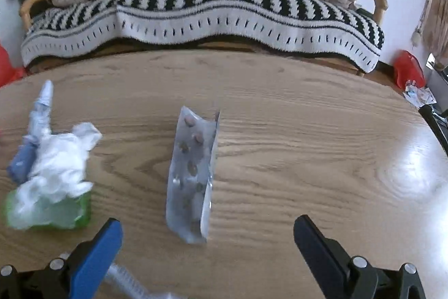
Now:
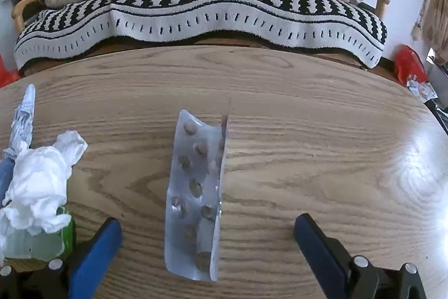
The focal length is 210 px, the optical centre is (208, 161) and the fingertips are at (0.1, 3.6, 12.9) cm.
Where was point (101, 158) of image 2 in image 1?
[113, 145]
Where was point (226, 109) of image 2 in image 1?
[219, 107]
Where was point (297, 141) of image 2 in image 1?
[280, 135]
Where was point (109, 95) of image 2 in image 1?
[119, 93]
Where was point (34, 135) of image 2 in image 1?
[51, 126]
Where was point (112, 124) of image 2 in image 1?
[123, 117]
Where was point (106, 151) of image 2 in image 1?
[117, 139]
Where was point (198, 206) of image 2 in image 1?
[194, 183]
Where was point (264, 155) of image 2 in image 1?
[250, 145]
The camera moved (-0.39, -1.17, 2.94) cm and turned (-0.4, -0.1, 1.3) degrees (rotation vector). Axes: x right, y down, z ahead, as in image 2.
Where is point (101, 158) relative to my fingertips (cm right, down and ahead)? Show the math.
Match in image 1: (113, 145)
Lens distortion: too large to triangulate
Depth ≈ 14.6 cm
Right of the camera ≈ -8.2 cm
Down from the camera ≈ -0.3 cm
Offset = (right, down, depth) - fingertips = (-8.2, -0.3, 14.6) - (0.1, 3.6, 12.9) = (-8.3, -3.9, 1.7) cm
If I closed now, would that point be between the fingertips? no
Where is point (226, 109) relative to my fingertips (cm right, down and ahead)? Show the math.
Match in image 1: (219, 107)
Lens distortion: small
Corrected for the turn = (219, 107) rotated by (0.4, 0.1, -1.3) degrees = (218, 105)
Disparity in x = 218 - 226 = -8 px, too small to triangulate
Depth ≈ 17.3 cm
Right of the camera = (x - centre x) × depth / focal length = (226 - 208) × 17.3 / 210 = 1.5 cm
Down from the camera = (y - centre y) × depth / focal length = (109 - 161) × 17.3 / 210 = -4.3 cm
Offset = (right, down, depth) - fingertips = (1.5, -4.3, 17.3) - (0.1, 3.6, 12.9) = (1.4, -7.9, 4.4) cm
If I closed now, would that point be between the fingertips? no
